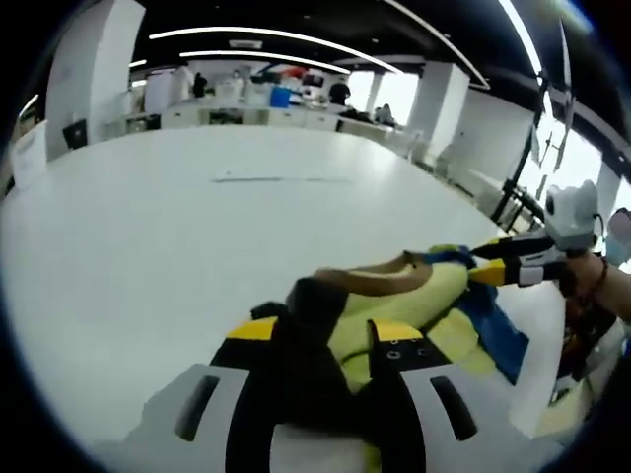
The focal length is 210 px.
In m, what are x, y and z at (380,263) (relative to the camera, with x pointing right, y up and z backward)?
(0.065, -0.035, -0.234)

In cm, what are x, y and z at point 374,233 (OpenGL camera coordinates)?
(7.1, 0.0, -28.8)

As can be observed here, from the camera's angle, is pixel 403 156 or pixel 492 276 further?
pixel 403 156

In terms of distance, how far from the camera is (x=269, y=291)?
175mm

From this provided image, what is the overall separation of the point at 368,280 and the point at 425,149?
12.408 feet

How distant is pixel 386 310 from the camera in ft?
0.49

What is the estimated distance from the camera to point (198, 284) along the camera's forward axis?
16.0 centimetres

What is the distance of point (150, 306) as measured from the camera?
0.12 meters

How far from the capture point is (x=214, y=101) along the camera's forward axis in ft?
5.15

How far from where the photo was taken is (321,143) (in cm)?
68.3

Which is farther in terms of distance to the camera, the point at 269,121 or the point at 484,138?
the point at 484,138

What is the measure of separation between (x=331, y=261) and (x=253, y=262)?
3.21 inches

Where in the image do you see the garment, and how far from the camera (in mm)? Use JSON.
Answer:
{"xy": [414, 301], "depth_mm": 157}

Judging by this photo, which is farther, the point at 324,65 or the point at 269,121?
the point at 324,65

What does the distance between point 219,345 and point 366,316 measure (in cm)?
11.2

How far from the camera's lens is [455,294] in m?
0.18

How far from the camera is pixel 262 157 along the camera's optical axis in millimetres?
449

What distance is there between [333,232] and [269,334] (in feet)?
0.63
